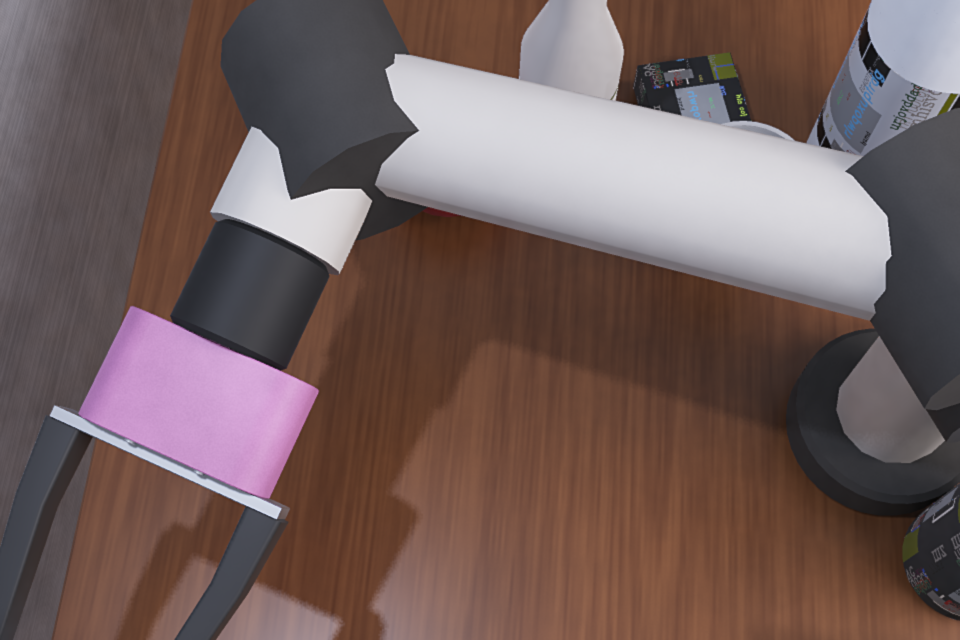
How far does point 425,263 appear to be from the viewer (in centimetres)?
82.2

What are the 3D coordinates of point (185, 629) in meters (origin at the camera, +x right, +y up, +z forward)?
(-0.128, -0.134, 0.539)

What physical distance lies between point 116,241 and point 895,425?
858 millimetres

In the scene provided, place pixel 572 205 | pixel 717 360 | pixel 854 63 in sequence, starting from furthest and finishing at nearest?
1. pixel 717 360
2. pixel 854 63
3. pixel 572 205

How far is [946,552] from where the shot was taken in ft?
2.210

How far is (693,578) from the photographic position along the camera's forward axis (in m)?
0.739

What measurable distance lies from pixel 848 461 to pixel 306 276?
359mm

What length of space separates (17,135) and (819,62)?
633 millimetres

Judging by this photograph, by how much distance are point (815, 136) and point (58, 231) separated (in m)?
0.672

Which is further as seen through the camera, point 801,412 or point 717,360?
point 717,360

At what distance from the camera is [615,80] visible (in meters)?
0.725

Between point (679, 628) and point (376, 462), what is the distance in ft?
0.680

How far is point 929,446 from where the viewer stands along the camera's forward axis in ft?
2.318

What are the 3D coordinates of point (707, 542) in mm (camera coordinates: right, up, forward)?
(137, -134, 748)

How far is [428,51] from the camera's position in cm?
89.1

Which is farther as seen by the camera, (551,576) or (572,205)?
(551,576)

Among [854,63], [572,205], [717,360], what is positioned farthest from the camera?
[717,360]

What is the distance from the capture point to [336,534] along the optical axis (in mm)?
749

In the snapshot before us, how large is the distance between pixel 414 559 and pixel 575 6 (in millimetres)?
334

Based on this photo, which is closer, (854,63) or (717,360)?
(854,63)

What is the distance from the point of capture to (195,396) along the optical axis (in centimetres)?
54.5

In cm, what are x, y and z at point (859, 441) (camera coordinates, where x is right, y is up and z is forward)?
(22.3, -7.1, 72.9)

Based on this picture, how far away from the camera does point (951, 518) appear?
2.177 ft
